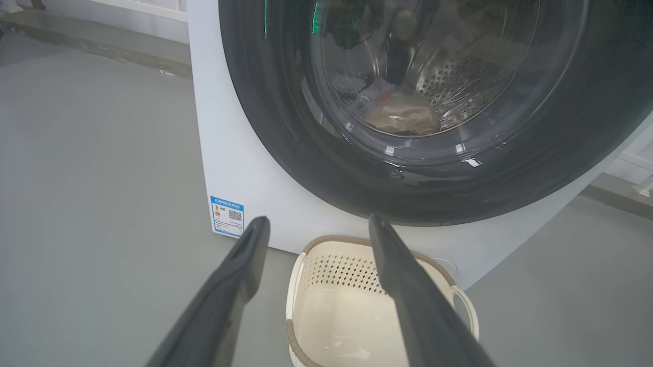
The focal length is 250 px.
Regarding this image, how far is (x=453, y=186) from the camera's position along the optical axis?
0.340 m

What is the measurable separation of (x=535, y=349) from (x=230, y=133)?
738mm

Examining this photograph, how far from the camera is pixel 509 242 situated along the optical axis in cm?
42.5

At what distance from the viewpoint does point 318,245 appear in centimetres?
44.0

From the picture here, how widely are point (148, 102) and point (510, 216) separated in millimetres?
1039

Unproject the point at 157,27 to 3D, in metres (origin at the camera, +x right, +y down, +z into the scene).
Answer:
(-0.719, -0.641, 1.023)

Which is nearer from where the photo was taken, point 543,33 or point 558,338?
point 543,33

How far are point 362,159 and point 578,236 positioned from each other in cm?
99.2

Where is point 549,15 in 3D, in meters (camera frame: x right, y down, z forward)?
(0.231, -0.169, 0.243)

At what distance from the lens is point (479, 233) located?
0.421 metres

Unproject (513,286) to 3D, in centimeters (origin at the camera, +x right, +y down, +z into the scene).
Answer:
(47.2, 27.5, 61.4)

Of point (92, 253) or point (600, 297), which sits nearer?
point (92, 253)

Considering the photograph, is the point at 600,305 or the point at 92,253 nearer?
the point at 92,253

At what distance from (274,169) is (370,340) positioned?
0.365 metres

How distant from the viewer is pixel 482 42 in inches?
11.25

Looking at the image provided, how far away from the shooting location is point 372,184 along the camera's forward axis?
1.160 ft

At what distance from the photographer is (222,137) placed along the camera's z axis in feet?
1.245

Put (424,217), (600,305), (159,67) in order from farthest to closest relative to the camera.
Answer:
(159,67) → (600,305) → (424,217)

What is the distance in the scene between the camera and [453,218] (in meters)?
0.355

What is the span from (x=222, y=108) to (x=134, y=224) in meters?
0.370

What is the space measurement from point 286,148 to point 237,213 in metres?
0.218

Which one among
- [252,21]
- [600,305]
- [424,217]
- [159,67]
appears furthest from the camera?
[159,67]

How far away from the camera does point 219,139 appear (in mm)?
382
